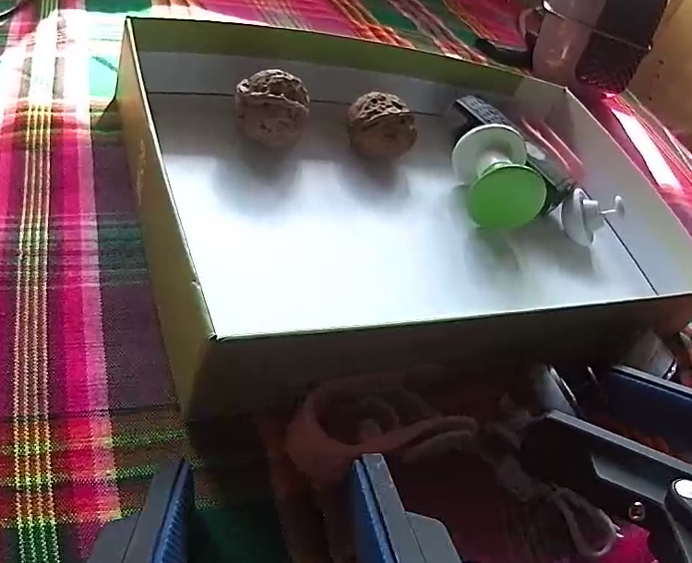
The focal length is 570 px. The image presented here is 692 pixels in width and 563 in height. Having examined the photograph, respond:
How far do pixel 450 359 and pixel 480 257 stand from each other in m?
0.073

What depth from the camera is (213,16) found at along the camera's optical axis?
278mm

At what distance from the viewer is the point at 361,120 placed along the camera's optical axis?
0.218 meters

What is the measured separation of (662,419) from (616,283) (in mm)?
105

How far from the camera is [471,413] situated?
16.3 centimetres

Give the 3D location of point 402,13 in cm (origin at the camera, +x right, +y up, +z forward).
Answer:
(4.8, 20.4, 40.0)

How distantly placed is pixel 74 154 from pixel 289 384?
0.114 meters

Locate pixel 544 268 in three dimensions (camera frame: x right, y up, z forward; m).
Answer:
(0.085, 0.007, 0.231)

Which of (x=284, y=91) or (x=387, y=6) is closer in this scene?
(x=284, y=91)

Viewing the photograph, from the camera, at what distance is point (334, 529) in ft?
0.421

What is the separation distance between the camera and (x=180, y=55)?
0.208 metres

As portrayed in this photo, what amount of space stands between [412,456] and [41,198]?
137 mm

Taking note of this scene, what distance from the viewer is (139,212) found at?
0.165m

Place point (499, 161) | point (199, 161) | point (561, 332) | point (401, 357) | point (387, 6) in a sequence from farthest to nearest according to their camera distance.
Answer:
point (387, 6), point (499, 161), point (199, 161), point (561, 332), point (401, 357)

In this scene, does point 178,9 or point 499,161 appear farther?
point 178,9

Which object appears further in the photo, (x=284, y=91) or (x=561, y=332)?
(x=284, y=91)

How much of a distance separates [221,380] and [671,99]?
860mm

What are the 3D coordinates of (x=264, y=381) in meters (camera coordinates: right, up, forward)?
(-0.019, -0.023, 0.129)

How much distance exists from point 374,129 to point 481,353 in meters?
0.103

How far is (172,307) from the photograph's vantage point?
13.3cm

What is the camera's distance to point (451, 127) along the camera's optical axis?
0.919 ft

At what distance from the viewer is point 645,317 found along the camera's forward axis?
0.195 m

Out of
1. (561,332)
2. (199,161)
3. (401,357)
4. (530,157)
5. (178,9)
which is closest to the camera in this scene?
(401,357)
